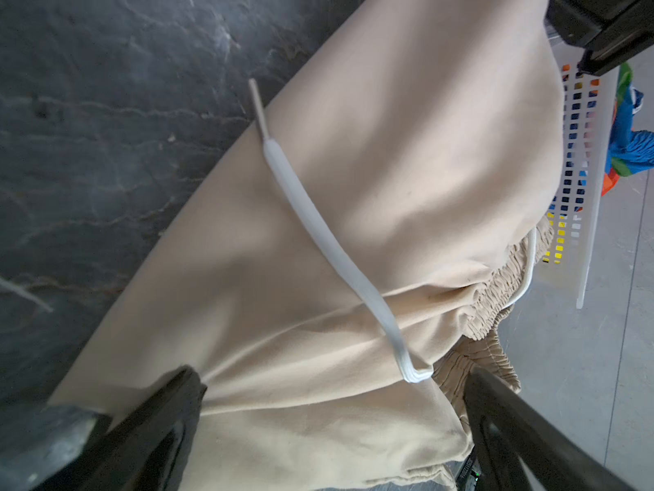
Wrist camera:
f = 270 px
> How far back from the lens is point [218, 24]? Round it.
That's 9 centimeters.
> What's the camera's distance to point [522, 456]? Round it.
I'd estimate 7 centimeters.
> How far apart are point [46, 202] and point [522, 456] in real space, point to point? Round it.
roughly 13 centimeters
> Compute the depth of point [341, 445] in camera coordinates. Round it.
Point [341, 445] sits about 13 centimeters away.
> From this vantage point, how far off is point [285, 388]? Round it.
Looks like 11 centimeters.
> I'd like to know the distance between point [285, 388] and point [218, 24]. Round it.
My estimate is 13 centimeters.
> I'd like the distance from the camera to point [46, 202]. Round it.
7 centimeters from the camera.
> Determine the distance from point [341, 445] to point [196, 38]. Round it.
Just about 16 centimeters.
